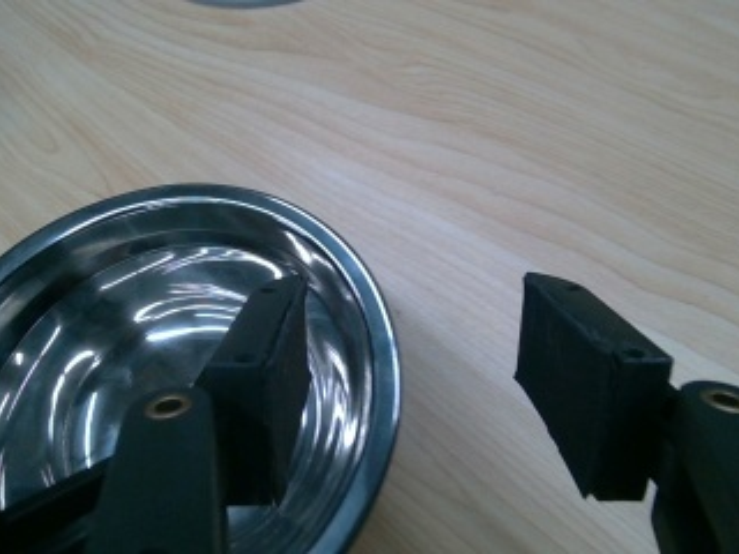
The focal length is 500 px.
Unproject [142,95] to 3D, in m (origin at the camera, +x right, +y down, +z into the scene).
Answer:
(-0.120, -0.096, 0.264)

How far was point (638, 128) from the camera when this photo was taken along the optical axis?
0.797ft

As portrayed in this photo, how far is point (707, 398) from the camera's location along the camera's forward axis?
0.217ft

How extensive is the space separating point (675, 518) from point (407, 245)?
154mm

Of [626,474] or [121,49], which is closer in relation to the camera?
[626,474]

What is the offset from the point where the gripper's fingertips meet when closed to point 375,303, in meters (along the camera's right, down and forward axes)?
(-0.008, 0.001, 0.031)

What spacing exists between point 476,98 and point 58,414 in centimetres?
22.7

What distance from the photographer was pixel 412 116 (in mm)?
251

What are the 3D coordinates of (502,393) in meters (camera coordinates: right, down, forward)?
(0.048, 0.042, 0.179)

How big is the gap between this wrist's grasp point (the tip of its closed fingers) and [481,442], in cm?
8.2

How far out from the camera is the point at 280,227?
0.160 metres

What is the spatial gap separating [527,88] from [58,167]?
23.6 centimetres

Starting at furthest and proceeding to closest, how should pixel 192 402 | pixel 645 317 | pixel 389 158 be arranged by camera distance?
pixel 389 158
pixel 645 317
pixel 192 402

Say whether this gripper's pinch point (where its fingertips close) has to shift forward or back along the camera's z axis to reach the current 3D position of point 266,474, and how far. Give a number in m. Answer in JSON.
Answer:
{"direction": "back", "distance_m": 0.039}

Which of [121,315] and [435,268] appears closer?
[121,315]

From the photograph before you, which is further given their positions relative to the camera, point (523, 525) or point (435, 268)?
point (435, 268)

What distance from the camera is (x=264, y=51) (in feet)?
0.920

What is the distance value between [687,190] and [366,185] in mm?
144

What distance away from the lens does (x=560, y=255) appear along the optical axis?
20.8 centimetres

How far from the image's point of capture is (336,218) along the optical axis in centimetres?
22.1

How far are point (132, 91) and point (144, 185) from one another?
70mm

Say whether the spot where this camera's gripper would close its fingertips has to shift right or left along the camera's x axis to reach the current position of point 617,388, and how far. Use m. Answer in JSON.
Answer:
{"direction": "right", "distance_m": 0.025}

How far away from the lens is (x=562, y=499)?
16.1cm

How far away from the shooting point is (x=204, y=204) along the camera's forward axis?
16.3cm

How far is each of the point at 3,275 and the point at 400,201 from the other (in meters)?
0.148

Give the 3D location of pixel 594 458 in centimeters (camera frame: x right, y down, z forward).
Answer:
(3.3, 2.7, 7.4)

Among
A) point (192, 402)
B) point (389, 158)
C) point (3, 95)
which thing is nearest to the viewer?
point (192, 402)
